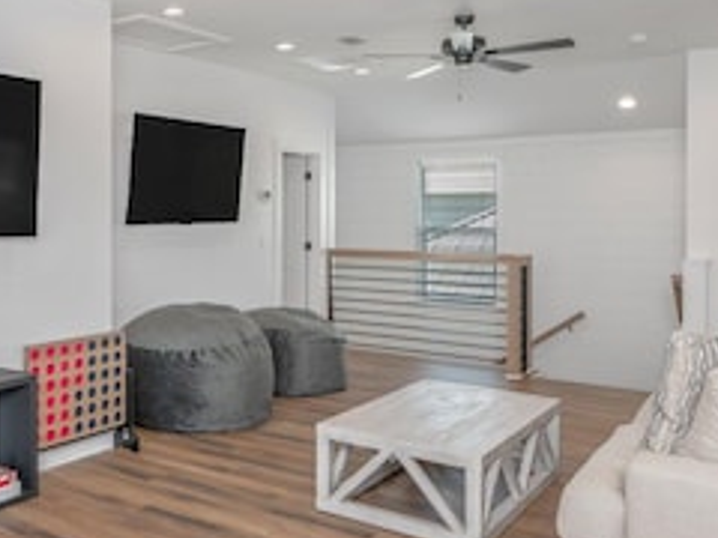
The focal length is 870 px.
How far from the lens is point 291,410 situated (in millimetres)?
6490

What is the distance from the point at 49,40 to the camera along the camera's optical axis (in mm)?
4497

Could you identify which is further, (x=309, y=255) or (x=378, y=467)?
(x=309, y=255)

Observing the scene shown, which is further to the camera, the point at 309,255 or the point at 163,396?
the point at 309,255

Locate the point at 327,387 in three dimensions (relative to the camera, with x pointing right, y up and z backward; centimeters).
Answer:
(-30, -92, -722)

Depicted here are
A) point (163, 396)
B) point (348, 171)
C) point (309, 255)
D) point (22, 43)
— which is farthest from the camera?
point (348, 171)

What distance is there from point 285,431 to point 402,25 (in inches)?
110

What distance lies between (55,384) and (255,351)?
1.69 m

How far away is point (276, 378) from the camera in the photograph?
275 inches

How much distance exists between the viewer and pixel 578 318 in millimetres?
9797

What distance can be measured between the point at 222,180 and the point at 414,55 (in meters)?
1.76

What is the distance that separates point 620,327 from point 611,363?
38 centimetres

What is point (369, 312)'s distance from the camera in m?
9.85

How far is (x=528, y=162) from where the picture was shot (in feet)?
32.6

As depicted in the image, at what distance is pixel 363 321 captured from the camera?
32.4 ft

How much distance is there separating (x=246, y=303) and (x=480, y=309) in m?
2.93

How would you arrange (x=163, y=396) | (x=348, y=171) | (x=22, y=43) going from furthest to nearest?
1. (x=348, y=171)
2. (x=163, y=396)
3. (x=22, y=43)

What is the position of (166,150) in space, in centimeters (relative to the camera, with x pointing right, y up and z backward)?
(-143, 87, -631)

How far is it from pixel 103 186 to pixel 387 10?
2.09 meters

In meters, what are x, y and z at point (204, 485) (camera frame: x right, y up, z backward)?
(-0.83, -1.12, -4.64)

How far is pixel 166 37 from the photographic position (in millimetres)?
6012

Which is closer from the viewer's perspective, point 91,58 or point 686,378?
point 686,378

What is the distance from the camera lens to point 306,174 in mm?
8975
